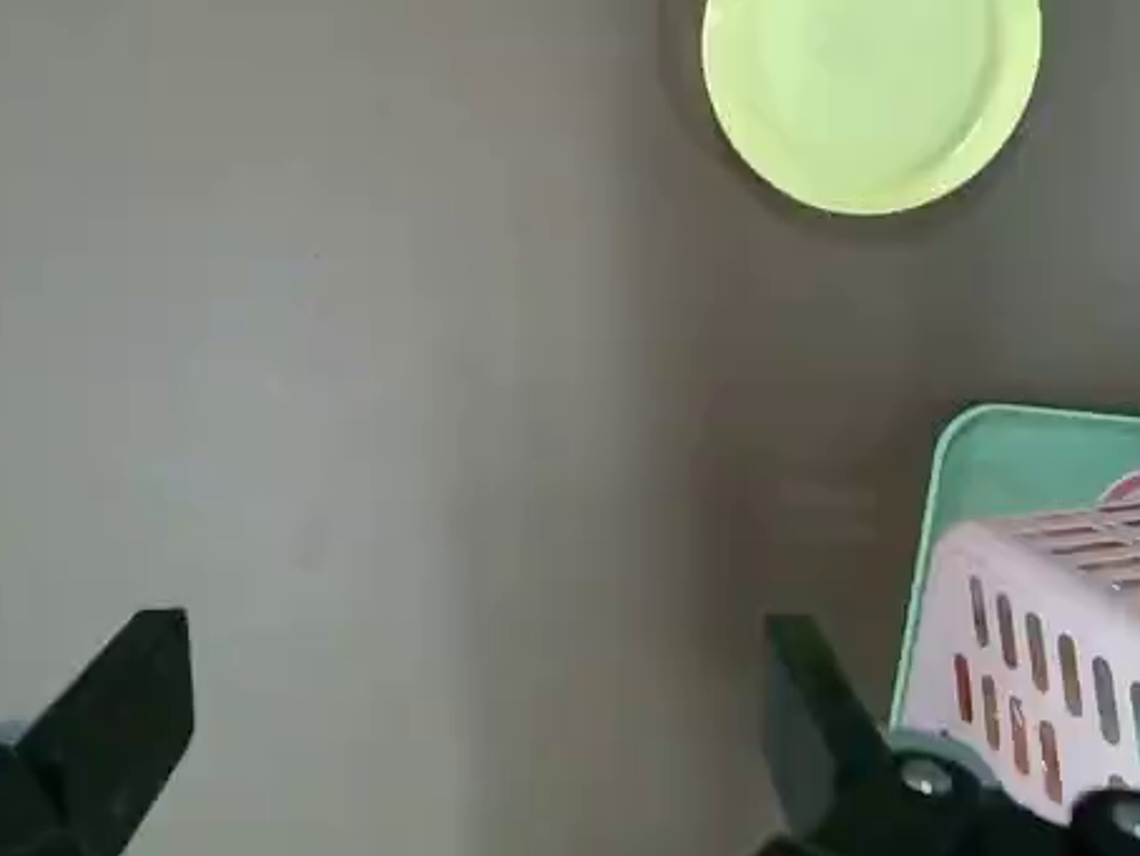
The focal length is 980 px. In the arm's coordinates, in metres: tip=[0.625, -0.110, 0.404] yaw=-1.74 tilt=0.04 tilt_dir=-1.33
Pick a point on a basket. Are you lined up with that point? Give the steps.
Basket: at (1136, 638)
Going straight down, the gripper lands at: (503, 323)
Error right in the picture ~ 0.209 m
Error up in the picture ~ -0.075 m
Picture right, in the arm's axes = (cos(yaw), sin(yaw)) = (cos(-1.74), sin(-1.74)) = (-0.168, -0.986)
Picture up, in the arm's axes = (-sin(yaw), cos(yaw)) = (0.986, -0.168)
Move = error right * picture right + error up * picture up = 0.209 * (-0.168, -0.986) + (-0.075) * (0.986, -0.168) = (-0.109, -0.193) m
Target = tip + move = (0.625, -0.110) + (-0.109, -0.193) = (0.516, -0.303) m
Distance to move = sqrt((-0.109)**2 + (-0.193)**2) = 0.222 m
Lined up (within 0.02 m)? 0.222 >= 0.02, so no
